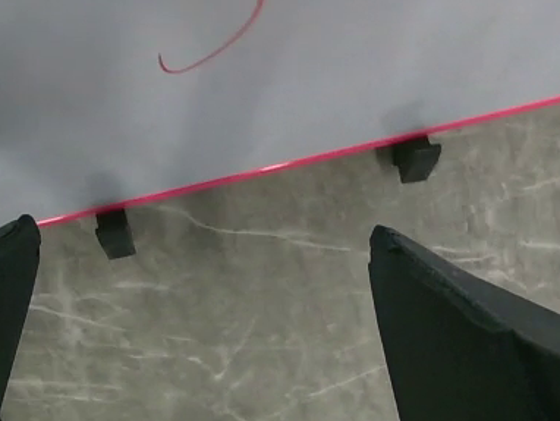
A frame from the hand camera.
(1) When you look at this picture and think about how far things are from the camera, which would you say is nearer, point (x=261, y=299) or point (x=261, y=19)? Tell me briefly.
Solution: Point (x=261, y=19), it seems.
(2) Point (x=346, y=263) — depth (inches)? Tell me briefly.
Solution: Its depth is about 12.6in.
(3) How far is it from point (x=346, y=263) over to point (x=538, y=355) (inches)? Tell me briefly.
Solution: That's roughly 9.7in.
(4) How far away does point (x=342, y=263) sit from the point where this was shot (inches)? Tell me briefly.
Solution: Depth: 12.6in.
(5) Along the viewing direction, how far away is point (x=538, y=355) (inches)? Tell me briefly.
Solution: Somewhere near 3.0in.
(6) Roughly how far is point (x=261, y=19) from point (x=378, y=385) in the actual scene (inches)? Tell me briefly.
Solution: roughly 11.0in
